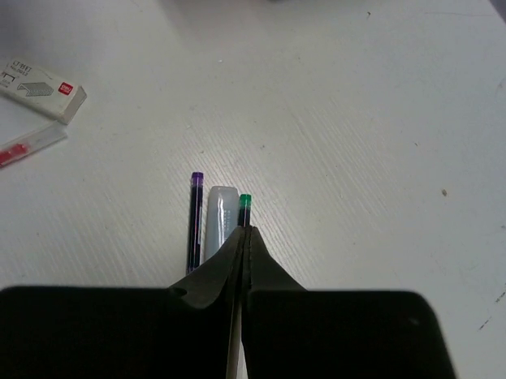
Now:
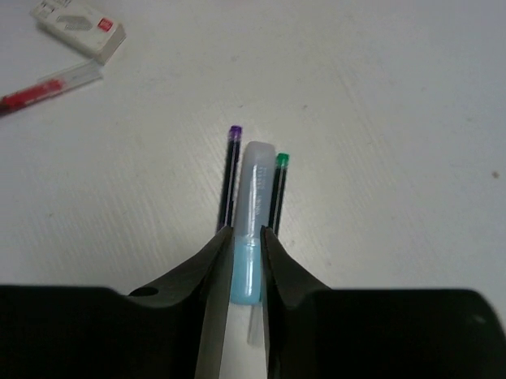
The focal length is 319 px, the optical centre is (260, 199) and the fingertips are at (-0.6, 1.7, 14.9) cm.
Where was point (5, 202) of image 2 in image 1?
out of view
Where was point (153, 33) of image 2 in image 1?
[112, 91]
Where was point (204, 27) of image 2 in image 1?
[161, 80]
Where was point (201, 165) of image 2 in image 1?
[168, 212]
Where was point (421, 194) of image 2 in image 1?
[378, 217]
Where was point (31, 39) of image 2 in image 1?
out of view
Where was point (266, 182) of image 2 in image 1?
[231, 223]
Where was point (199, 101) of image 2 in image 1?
[161, 151]
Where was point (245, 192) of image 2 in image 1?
[211, 235]
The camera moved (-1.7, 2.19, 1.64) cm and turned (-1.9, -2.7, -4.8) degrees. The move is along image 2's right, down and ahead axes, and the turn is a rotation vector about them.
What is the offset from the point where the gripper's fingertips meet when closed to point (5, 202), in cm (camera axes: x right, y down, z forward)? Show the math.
Match in image 1: out of view, so can't triangulate
Estimated depth ~ 21.3 cm
Right of the camera ~ -17.3 cm
Down from the camera ~ 0.2 cm
Offset = (right, down, depth) - fingertips = (-17.3, 0.2, 21.3) - (-0.6, 1.7, 14.9) = (-16.7, -1.5, 6.4) cm
Between the fingers? no
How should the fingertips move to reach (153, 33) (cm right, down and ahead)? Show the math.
Match in image 1: (112, 91)
Lens distortion: small
Corrected for the turn = (112, 91) rotated by (1.9, 2.7, 4.8) degrees = (138, 70)
Parallax in y = 70 - 33 = 37 px
Pixels from centre = 70 - 199 = -129 px
Depth = (focal length * move down - pixels from centre * move ahead) / parallax = (319 * 2.19 - (-129) * 1.64) / 37 = (698.61 - (-211.56)) / 37 = 910.17 / 37 = 24.6 cm
Right of the camera ~ -8.4 cm
Down from the camera ~ -13.0 cm
Offset = (right, down, depth) - fingertips = (-8.4, -13.0, 24.6) - (-0.6, 1.7, 14.9) = (-7.8, -14.7, 9.7) cm
Between the fingers? no
